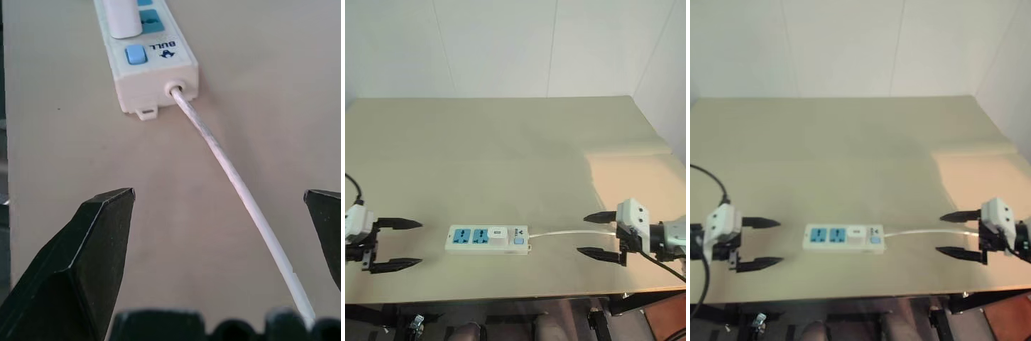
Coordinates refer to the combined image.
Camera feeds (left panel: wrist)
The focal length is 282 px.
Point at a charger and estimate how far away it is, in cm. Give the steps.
Location: (124, 17)
Opposite edges: (107, 20), (139, 14)
Size in the image = √((139 − 107)² + (20 − 14)²) = 33 px
Actual size ≈ 2.2 cm
Depth = focal length × actual size ÷ size in the image = 282 × 2.2 ÷ 33 = 18.8 cm
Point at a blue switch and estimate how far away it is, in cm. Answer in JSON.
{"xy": [135, 54], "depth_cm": 18.2}
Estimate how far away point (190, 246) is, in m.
0.14
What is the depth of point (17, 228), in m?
0.16
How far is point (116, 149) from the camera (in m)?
0.19
